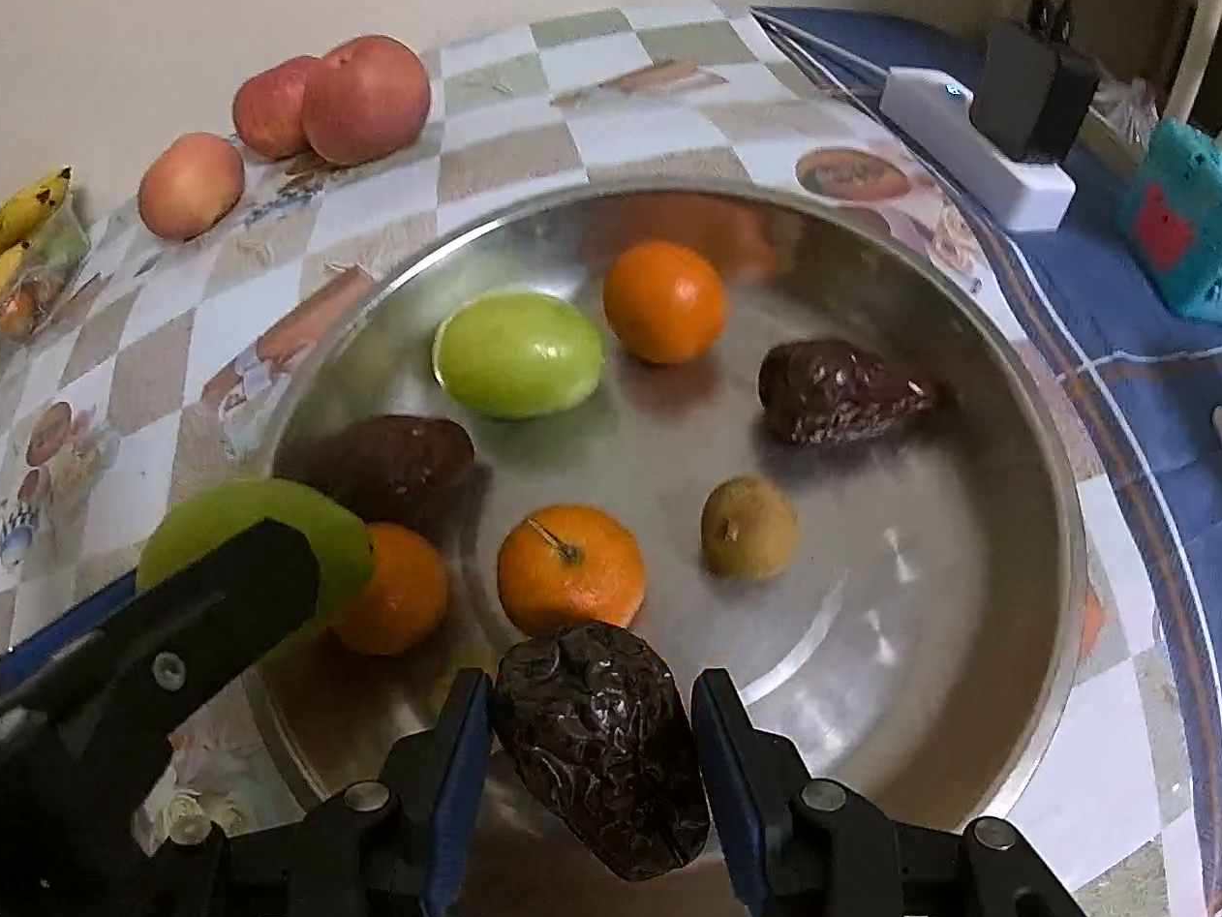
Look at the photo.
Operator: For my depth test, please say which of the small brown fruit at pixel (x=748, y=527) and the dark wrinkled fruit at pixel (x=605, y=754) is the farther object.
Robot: the small brown fruit
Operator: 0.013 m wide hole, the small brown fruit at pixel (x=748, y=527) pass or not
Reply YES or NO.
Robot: NO
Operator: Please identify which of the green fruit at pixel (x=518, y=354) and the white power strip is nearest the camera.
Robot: the green fruit
